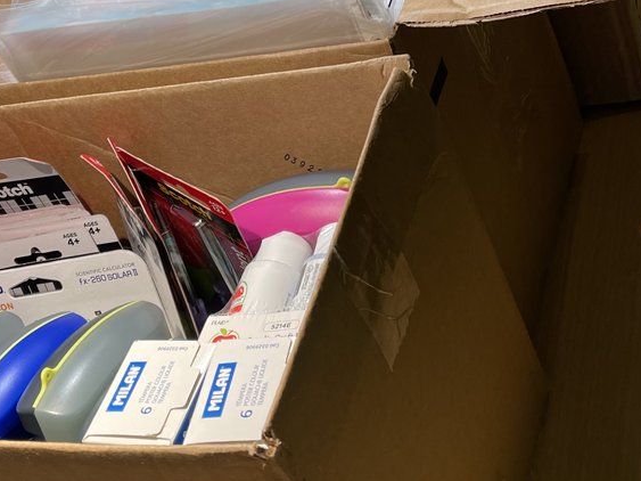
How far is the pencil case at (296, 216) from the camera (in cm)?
89.1
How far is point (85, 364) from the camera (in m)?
0.781
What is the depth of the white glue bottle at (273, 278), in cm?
82.6
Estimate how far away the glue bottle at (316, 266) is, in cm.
80.9
